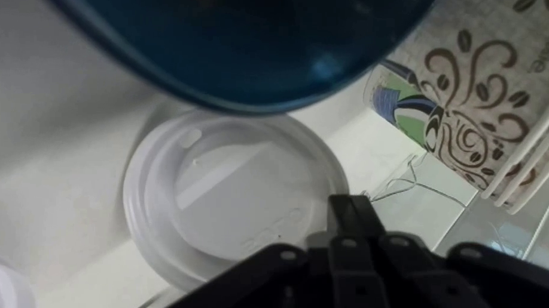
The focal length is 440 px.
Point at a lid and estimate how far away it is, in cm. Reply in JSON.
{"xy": [233, 177], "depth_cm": 18.7}
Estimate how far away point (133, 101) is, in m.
0.16
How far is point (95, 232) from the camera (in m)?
0.19
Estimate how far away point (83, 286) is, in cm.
20.4
